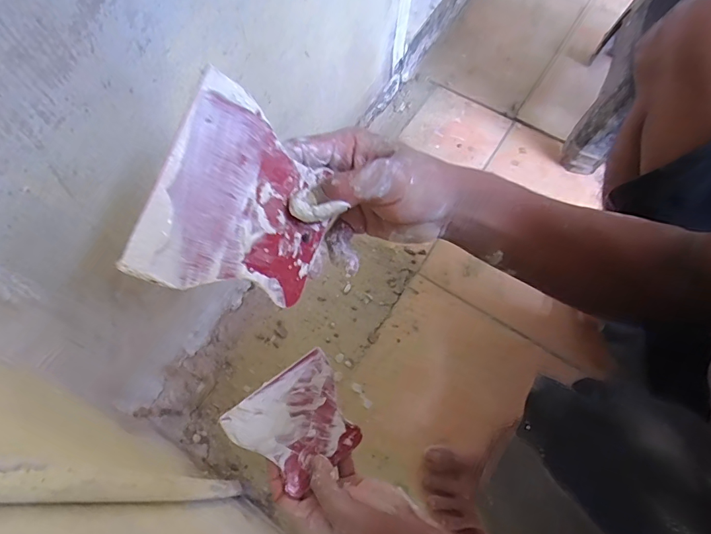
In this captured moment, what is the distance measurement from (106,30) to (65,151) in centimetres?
8.5

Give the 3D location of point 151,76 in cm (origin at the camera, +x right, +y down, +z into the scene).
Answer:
(-15.6, -14.5, 32.6)

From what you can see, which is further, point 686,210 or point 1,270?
point 686,210

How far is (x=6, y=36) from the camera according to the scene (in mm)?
230

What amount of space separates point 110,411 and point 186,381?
109mm

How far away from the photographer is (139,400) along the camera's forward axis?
0.551 meters

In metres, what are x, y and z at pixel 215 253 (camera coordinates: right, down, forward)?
(-0.084, -0.008, 0.254)

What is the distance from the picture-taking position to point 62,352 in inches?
15.05

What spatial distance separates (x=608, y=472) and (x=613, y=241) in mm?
200

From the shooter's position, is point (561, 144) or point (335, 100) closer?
point (335, 100)

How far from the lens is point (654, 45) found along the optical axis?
38.9 cm

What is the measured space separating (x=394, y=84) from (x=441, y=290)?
41.5 cm

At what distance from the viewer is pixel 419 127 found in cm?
84.4

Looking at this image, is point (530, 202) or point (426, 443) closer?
point (530, 202)

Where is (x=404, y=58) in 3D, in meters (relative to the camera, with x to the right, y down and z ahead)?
(0.092, -0.392, 0.828)

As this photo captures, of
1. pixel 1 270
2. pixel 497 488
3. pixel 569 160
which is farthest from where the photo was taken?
pixel 569 160

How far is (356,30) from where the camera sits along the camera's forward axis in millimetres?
607

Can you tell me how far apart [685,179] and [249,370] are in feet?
1.841

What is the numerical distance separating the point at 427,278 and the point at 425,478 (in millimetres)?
304

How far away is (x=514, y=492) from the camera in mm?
240

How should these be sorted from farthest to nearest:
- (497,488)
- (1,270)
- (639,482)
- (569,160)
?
(569,160)
(1,270)
(497,488)
(639,482)

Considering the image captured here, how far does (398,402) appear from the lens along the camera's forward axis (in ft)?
2.100

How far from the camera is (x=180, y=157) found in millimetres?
238
